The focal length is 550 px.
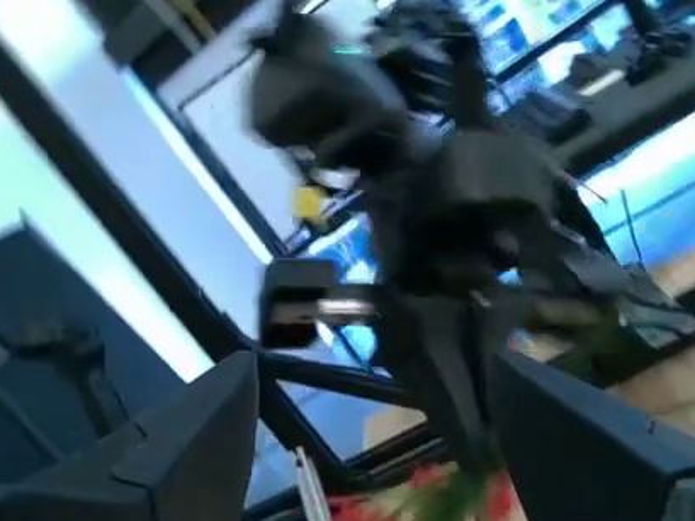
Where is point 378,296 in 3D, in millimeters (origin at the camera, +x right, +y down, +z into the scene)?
(14, 17, 262)

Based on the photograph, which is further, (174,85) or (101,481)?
(174,85)

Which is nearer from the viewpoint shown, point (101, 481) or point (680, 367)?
point (101, 481)

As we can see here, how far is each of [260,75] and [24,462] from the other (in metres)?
2.260

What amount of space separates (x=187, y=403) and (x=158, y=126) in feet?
10.395

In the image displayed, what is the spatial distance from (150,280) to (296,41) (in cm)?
41.8

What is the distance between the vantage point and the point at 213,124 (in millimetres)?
2896

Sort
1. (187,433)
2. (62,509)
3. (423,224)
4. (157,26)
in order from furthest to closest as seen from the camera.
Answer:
1. (157,26)
2. (423,224)
3. (187,433)
4. (62,509)

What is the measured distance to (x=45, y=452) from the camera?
207.7cm

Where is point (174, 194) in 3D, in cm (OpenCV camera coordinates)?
(-97.4, -37.1, 307.7)

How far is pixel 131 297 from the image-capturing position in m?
2.937

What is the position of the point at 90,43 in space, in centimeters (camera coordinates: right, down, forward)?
(-137.9, -116.6, 293.9)

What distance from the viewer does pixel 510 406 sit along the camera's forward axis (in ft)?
0.314

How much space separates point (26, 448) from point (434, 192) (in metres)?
2.314

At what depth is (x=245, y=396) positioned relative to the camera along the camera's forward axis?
0.089 meters

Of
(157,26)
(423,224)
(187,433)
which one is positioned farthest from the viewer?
(157,26)

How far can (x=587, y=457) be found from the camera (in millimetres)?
74

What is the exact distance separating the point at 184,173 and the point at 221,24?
0.828 m

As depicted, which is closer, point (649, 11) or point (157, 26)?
point (649, 11)

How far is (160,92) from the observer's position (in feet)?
9.790

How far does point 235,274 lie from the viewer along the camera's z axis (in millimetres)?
3194

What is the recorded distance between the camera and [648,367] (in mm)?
582

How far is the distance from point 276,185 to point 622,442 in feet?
9.664
